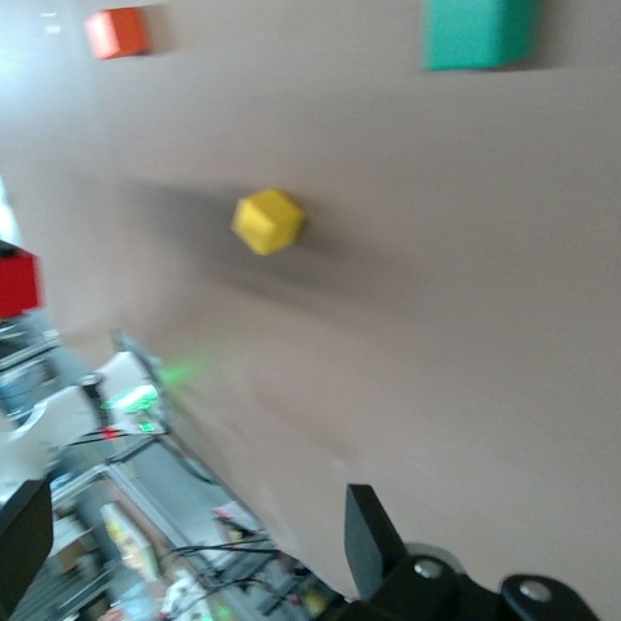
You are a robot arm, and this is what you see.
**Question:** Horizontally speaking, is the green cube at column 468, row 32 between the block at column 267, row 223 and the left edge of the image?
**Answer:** no

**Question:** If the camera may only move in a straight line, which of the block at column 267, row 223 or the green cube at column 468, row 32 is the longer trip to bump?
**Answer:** the block

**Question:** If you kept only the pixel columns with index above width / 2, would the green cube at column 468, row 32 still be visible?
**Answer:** yes

